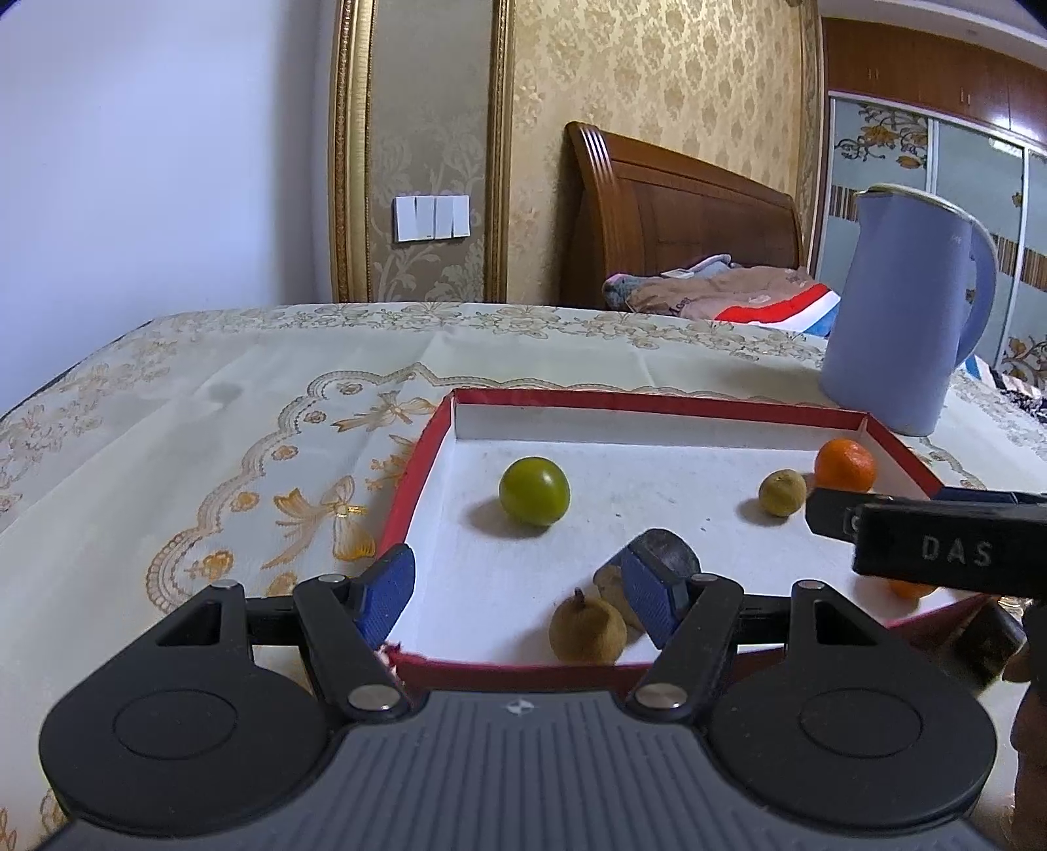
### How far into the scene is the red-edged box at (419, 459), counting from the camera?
9.6 inches

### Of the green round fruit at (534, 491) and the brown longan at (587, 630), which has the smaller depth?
The brown longan

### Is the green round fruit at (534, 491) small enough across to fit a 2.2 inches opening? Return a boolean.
True

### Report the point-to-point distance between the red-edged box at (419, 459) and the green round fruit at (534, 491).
2.4 inches

